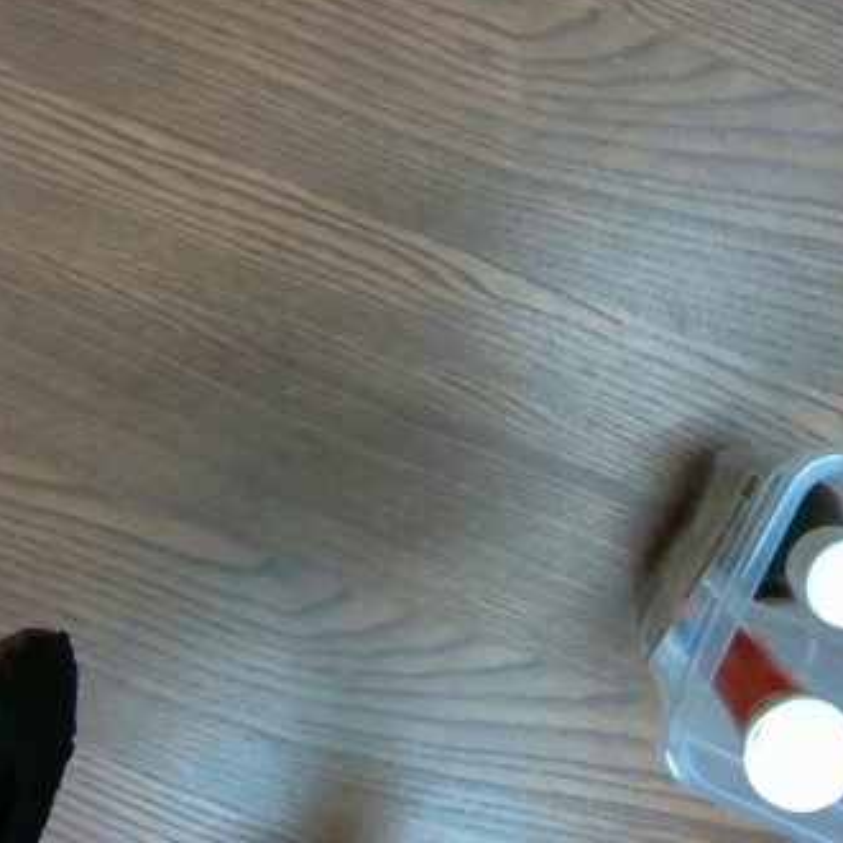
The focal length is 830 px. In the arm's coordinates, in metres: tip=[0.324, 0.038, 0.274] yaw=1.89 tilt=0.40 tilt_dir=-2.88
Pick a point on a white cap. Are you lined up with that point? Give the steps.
White cap: pixel (841, 573)
Going straight down, the gripper lands at: (451, 426)
Error right in the image ≈ 0.125 m
Error up in the image ≈ -0.034 m
Image right, in the arm's axes = (cos(yaw), sin(yaw)) = (cos(1.89), sin(1.89)) = (-0.314, 0.949)
Image up, in the arm's axes = (-sin(yaw), cos(yaw)) = (-0.949, -0.314)
Move = error right · image right + error up · image up = 0.125 · (-0.314, 0.949) + (-0.034) · (-0.949, -0.314) = (-0.007, 0.129) m
Target = tip + move = (0.324, 0.038) + (-0.007, 0.129) = (0.317, 0.167) m
Length of the move = √((-0.007)² + 0.129²) = 0.129 m
Lined up (within 0.02 m)? 0.129 ≥ 0.02, so no
